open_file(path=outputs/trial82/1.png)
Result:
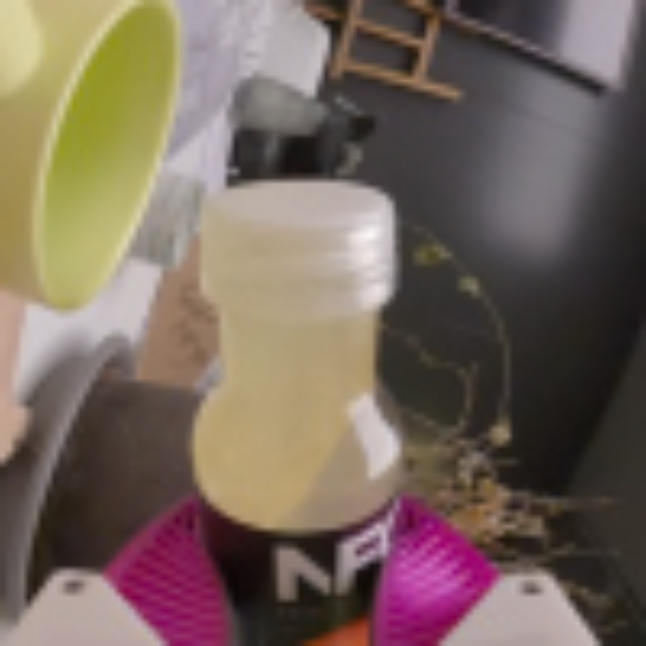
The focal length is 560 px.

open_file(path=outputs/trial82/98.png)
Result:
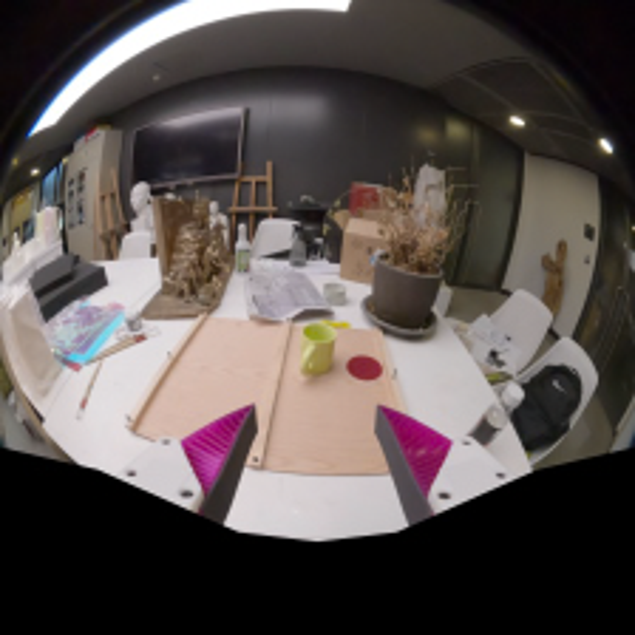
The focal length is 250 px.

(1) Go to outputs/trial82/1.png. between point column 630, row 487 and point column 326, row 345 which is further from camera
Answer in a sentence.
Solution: Comparing point column 326, row 345 and point column 630, row 487, the more distant object is point column 630, row 487.
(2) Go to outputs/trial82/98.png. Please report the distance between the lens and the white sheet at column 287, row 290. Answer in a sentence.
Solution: In camera coordinates, the white sheet at column 287, row 290 has a depth of 3.0 feet.
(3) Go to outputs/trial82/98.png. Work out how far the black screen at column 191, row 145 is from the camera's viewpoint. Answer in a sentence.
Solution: Looking through the camera, the black screen at column 191, row 145 is about 6.3 feet away.
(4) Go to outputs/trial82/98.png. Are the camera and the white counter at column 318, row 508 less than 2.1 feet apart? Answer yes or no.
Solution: yes
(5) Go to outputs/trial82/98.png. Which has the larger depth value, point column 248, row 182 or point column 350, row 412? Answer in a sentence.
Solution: Comparing point column 248, row 182 with point column 350, row 412, the object at greater depth is point column 248, row 182.
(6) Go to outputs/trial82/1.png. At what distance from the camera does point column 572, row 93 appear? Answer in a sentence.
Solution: Point column 572, row 93 has a depth from the camera of 7.4 feet.
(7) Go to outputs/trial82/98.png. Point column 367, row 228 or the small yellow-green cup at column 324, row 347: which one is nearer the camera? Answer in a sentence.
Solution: In the comparison between point column 367, row 228 and the small yellow-green cup at column 324, row 347, the closer to the camera is the small yellow-green cup at column 324, row 347.
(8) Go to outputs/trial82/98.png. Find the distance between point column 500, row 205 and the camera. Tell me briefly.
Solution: Point column 500, row 205 sits 8.7 feet from the camera.
